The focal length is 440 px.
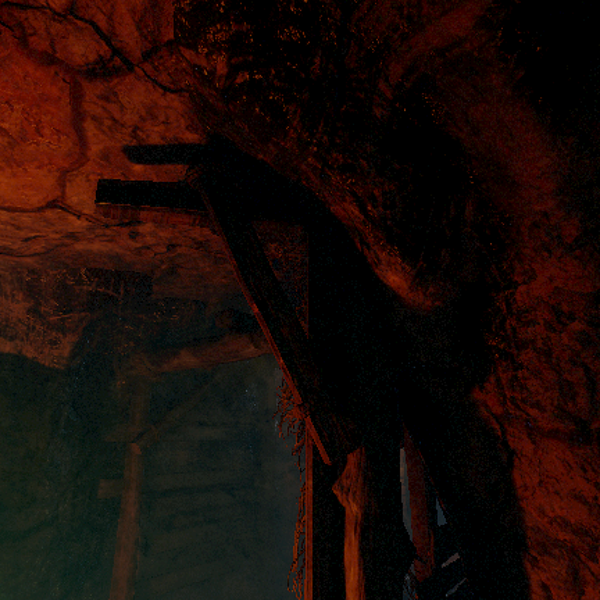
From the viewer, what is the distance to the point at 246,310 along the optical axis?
6227 millimetres

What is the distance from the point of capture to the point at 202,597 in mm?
6941

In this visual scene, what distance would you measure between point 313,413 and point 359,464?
0.36m

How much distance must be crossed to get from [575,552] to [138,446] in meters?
5.40

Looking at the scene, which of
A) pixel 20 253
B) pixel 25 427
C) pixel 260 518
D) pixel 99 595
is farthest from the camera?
pixel 260 518

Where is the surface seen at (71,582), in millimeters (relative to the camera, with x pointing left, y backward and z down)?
(2858, -5842, 3599)

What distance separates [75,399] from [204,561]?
11.2ft

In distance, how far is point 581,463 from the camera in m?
1.92

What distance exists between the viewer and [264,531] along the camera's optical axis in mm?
7576

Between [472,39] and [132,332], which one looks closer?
[472,39]

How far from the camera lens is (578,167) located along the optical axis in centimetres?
185

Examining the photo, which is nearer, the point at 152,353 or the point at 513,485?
the point at 513,485

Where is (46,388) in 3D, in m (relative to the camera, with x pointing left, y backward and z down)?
(2.95, -5.55, 1.06)

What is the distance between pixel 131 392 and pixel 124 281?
79.6 inches

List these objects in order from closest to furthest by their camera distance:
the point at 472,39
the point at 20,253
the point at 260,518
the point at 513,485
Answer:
the point at 472,39 < the point at 513,485 < the point at 20,253 < the point at 260,518

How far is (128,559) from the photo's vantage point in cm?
580

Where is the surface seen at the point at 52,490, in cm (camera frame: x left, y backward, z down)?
(296, -564, 233)

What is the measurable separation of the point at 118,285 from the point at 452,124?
13.4 feet

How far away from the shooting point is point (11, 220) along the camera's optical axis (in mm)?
3668

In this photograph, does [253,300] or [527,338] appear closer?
[527,338]

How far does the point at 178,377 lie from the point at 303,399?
18.1ft

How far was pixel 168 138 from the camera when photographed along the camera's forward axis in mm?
2882

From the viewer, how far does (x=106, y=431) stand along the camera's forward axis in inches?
241
